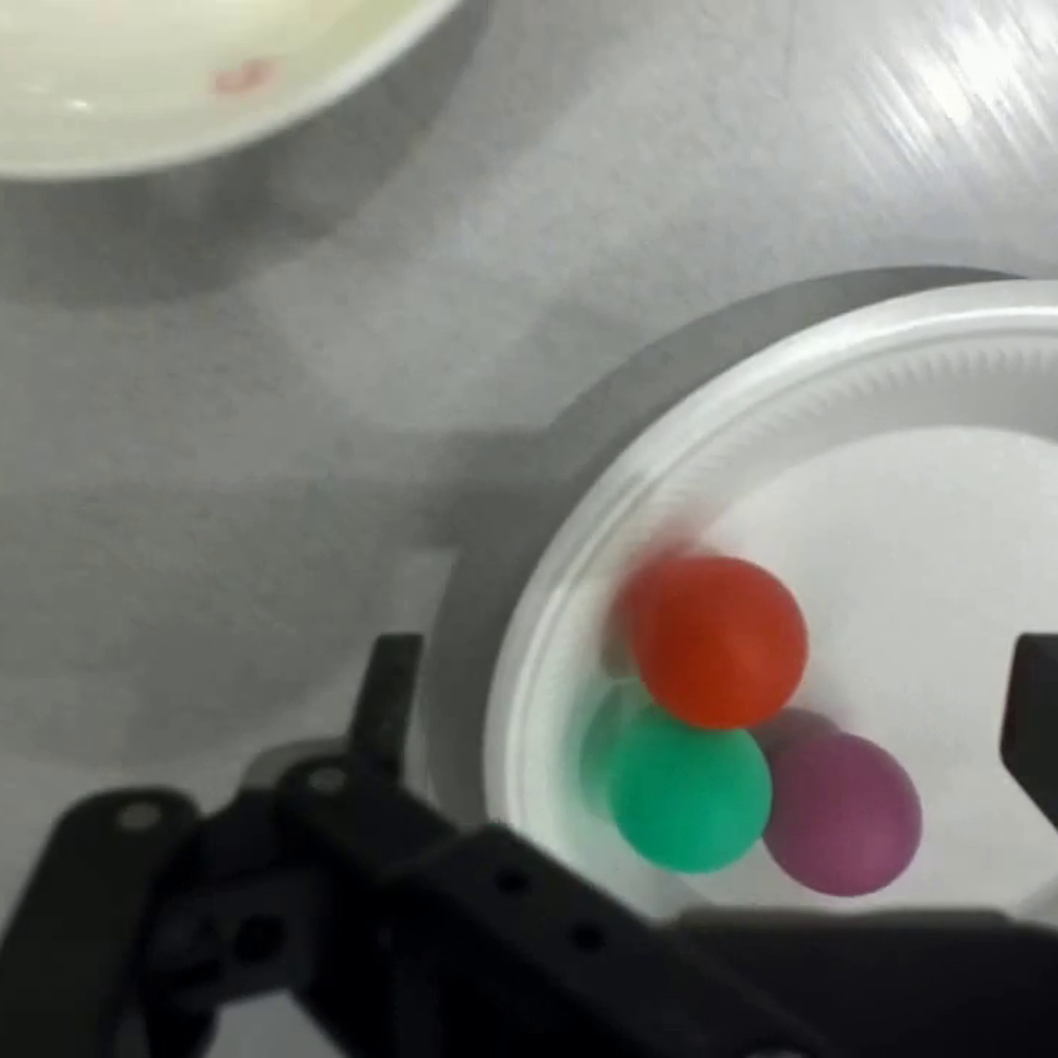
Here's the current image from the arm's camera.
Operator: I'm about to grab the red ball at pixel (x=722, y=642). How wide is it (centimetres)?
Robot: Approx. 4.5 cm.
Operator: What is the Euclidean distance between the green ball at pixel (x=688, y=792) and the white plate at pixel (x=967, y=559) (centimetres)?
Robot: Approx. 9.2 cm.
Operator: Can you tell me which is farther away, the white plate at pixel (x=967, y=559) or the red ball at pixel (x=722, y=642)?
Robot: The white plate.
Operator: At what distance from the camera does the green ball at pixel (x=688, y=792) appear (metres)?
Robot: Approx. 0.247 m.
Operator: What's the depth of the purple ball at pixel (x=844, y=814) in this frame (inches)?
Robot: Approx. 9.9 in.
